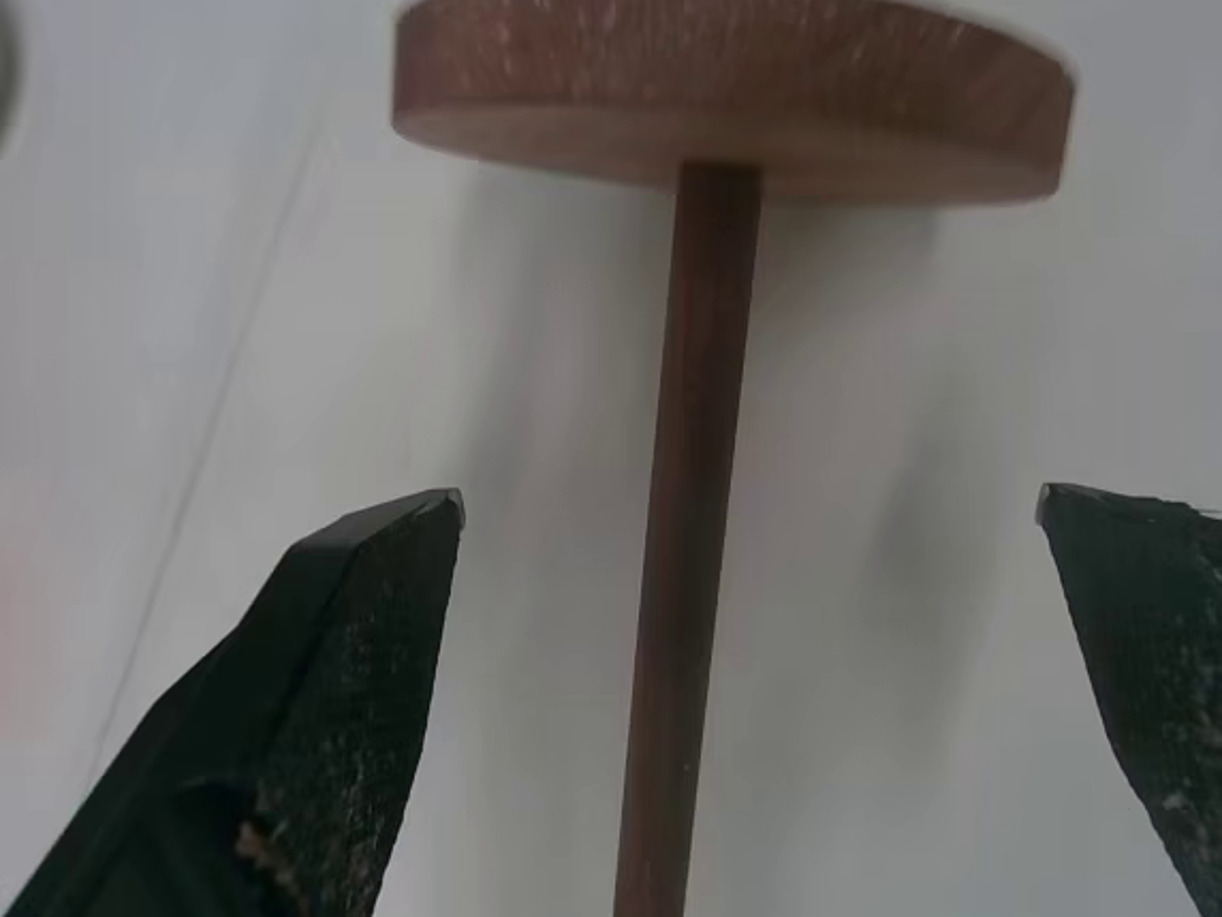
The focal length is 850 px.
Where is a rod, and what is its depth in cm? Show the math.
Position in the image: (684, 565)
Opposite edges: (646, 552), (720, 559)
Span in pixels = √((720 - 646)² + (559 - 552)²) = 74 px
Actual span ≈ 1.1 cm
Distance from the camera = focal length · actual span / span in pixels = 850 · 1.1 / 74 = 12.6 cm
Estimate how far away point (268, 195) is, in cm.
18.6
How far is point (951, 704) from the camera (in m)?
0.149
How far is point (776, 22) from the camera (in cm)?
7.8
